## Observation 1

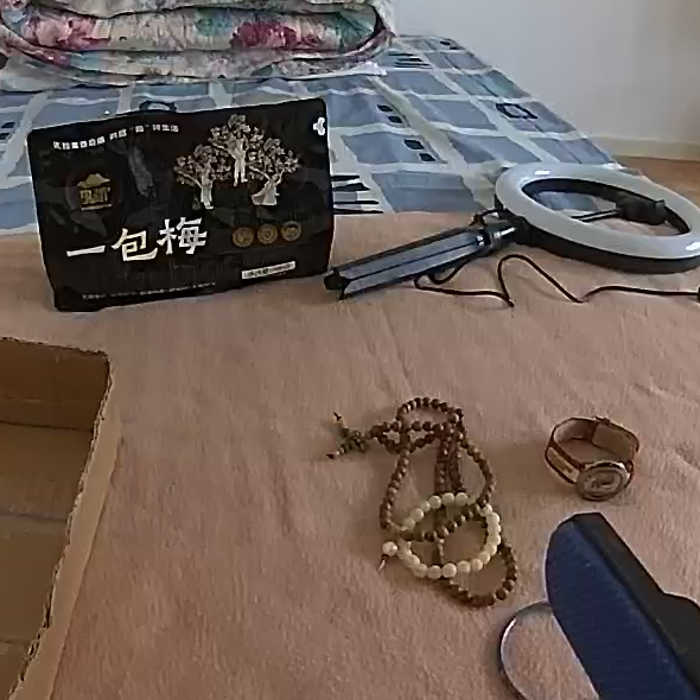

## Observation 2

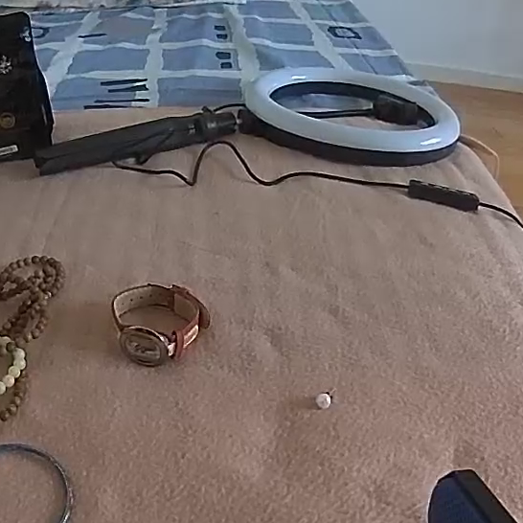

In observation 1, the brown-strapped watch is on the right.
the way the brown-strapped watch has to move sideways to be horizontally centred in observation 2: right.
